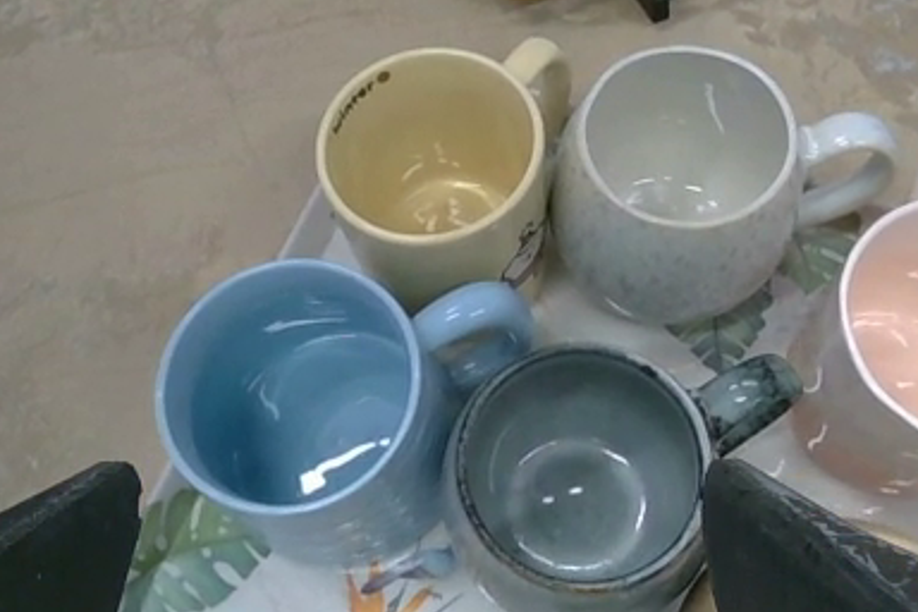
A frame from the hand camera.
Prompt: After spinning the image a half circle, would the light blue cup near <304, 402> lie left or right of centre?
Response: right

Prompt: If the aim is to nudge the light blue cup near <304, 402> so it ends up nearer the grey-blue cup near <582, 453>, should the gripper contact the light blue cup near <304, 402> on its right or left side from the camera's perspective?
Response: left

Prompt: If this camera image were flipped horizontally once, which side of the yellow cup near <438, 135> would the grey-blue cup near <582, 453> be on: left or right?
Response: left

